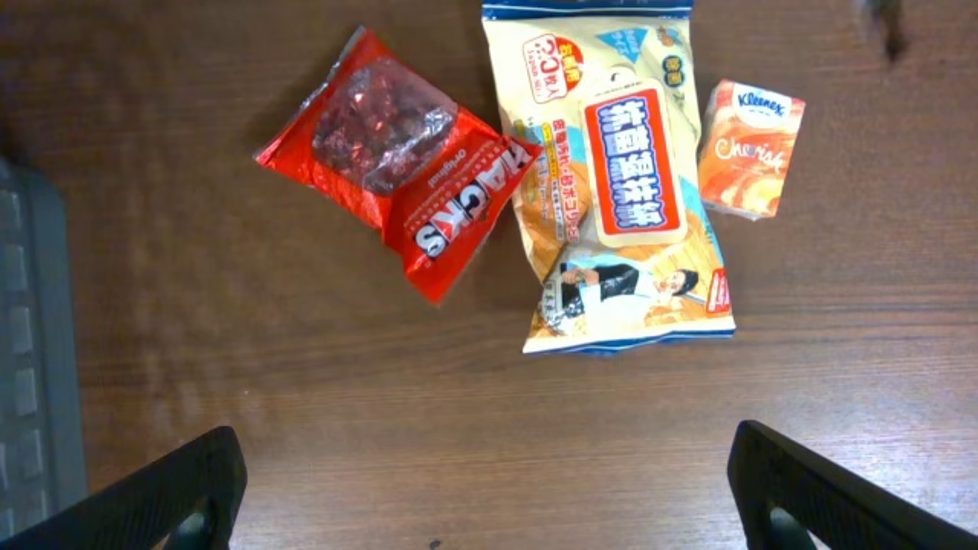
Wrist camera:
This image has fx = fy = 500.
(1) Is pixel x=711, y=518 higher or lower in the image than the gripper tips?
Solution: lower
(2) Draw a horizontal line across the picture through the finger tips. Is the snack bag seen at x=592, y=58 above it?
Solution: yep
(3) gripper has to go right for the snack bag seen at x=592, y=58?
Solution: yep
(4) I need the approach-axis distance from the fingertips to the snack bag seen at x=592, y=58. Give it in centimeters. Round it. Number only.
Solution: 25
